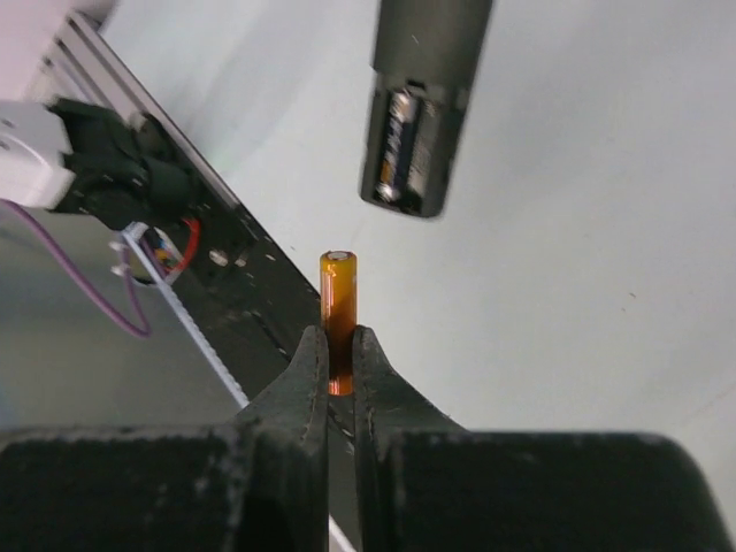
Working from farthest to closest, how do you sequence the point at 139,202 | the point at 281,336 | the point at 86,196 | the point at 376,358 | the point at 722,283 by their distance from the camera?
the point at 281,336, the point at 139,202, the point at 86,196, the point at 722,283, the point at 376,358

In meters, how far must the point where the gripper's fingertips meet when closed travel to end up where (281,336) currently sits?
0.304

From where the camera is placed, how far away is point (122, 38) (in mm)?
555

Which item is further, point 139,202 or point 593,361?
point 139,202

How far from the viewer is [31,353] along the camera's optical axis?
596 mm

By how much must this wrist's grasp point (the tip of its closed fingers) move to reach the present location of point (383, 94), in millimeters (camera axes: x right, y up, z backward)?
(13, 85, -36)

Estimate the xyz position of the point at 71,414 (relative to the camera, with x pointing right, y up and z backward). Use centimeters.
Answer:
(-34.7, -16.2, -55.9)

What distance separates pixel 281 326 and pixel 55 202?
0.669 feet

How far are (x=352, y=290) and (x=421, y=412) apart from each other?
2.28 inches

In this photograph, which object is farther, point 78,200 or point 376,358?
point 78,200

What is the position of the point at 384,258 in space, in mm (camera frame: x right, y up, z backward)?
(13, 15, -408)

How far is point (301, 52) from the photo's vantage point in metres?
0.451

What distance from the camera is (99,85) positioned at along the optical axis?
564 mm

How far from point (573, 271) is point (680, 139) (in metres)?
0.107

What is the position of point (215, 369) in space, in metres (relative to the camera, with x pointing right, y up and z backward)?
(-0.148, -0.091, -0.472)

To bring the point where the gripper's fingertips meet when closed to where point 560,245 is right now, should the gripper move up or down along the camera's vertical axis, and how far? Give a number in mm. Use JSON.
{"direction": "up", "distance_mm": 39}

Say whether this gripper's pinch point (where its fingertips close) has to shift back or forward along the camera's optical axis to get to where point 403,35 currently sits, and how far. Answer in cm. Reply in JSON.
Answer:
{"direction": "forward", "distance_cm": 2.0}

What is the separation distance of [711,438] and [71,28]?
2.497ft

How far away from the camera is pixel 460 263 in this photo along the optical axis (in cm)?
38.3

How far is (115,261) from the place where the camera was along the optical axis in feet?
1.757

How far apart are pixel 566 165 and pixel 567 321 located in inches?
4.33

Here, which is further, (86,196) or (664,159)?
(86,196)

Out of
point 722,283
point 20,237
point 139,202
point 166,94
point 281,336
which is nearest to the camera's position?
point 722,283

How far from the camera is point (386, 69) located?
0.583 ft

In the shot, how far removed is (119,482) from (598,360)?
35.7 centimetres

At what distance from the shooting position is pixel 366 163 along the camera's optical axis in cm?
20.4

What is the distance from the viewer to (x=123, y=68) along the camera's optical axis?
549 mm
